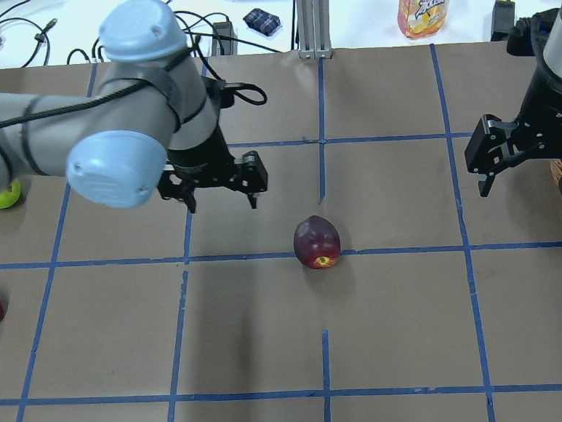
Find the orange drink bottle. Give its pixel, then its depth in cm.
(416, 19), 114.7 cm
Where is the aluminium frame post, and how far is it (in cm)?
(312, 16), 97.3 cm
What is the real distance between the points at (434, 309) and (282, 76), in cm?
57.4
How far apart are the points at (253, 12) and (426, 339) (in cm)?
89.5
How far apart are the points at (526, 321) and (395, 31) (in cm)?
76.3
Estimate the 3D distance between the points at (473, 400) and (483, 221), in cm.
31.3
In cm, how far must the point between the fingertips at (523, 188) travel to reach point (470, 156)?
8.9
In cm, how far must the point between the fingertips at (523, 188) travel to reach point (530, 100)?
13.9
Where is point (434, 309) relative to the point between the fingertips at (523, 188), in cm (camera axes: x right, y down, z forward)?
-4.3, 16.3, 24.6
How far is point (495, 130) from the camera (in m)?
0.49
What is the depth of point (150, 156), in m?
0.45
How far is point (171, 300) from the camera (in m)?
0.87
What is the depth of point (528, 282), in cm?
84.0
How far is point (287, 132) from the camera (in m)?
0.99
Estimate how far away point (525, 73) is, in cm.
102.8
